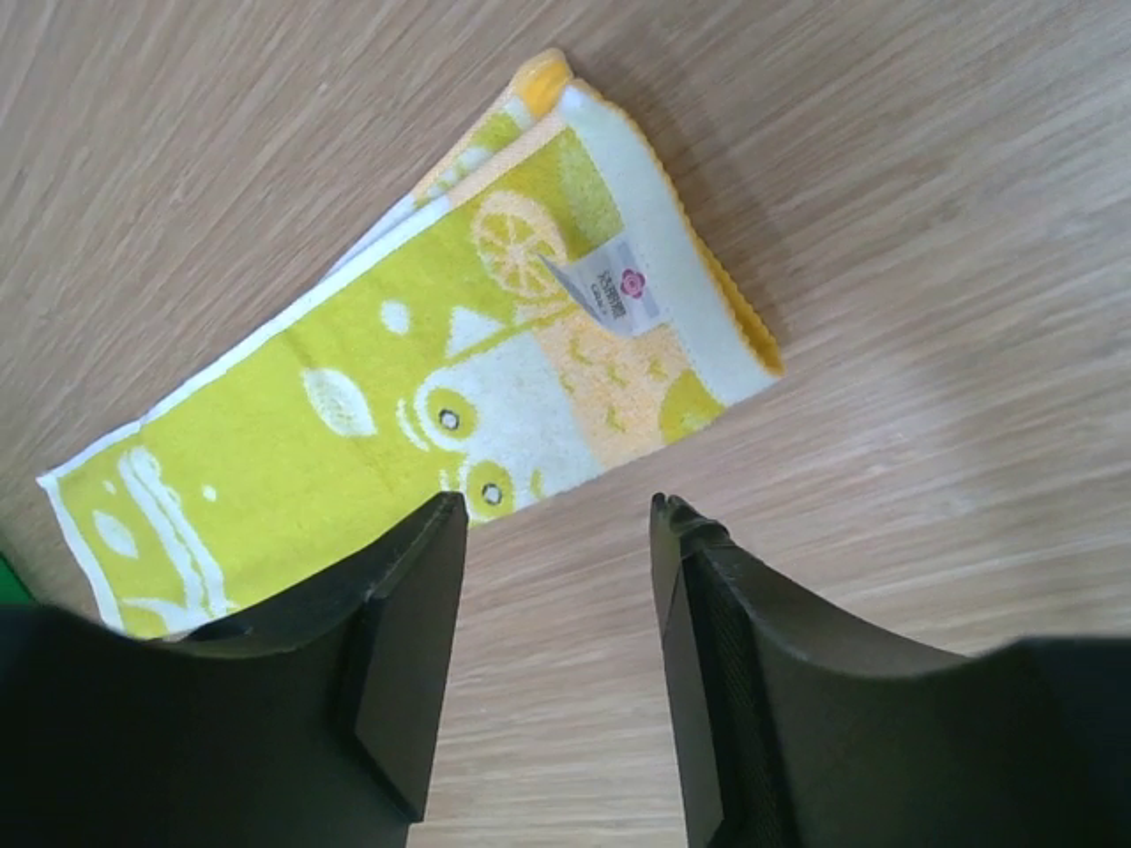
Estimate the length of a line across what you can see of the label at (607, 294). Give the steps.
True span ~ 2.9 cm
Endpoints: (587, 255), (629, 336)
Span in the image = sqrt((629 - 587)**2 + (336 - 255)**2) = 91 px
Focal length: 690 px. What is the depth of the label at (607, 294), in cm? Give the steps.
Distance from the camera = focal length * true span / span in the image = 690 * 2.9 / 91 = 22.0 cm
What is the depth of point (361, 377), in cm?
29.4
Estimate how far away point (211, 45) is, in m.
0.263
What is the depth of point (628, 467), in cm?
26.2
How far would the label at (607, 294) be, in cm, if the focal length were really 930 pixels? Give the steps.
Distance from the camera = focal length * true span / span in the image = 930 * 2.9 / 91 = 29.6 cm
